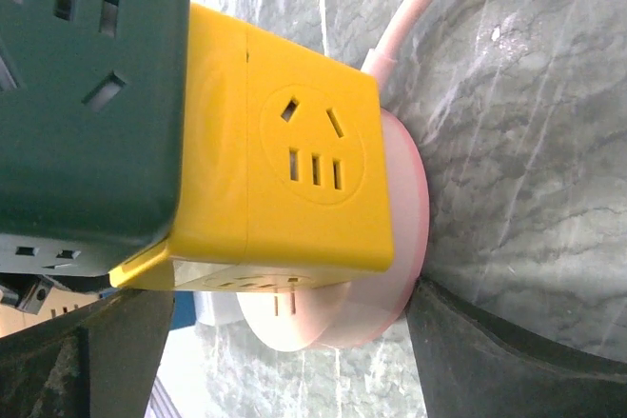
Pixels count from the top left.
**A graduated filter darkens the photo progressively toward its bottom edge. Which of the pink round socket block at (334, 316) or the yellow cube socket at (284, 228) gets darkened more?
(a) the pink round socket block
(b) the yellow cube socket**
a

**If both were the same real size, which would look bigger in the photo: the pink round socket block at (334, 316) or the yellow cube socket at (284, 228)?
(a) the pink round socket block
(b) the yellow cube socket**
b

